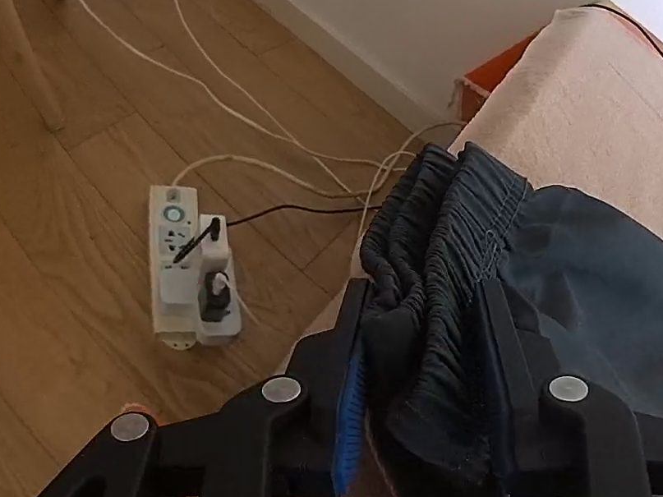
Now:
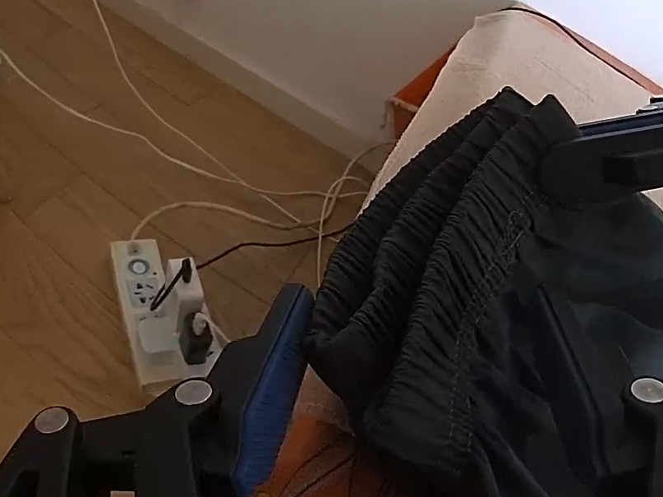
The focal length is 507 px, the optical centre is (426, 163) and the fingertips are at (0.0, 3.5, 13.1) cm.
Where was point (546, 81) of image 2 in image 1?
[615, 92]
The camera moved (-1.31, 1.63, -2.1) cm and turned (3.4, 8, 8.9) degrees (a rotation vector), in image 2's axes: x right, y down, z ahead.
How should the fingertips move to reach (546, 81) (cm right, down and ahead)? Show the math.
In image 1: (615, 92)
Lens distortion: too large to triangulate
Depth by eye ≈ 36.5 cm
Right of the camera ≈ 8.9 cm
Down from the camera ≈ -6.1 cm
Offset = (right, down, depth) - fingertips = (8.9, -6.1, 36.5) - (0.0, 3.5, 13.1) = (8.9, -9.6, 23.4) cm
Between the fingers? no
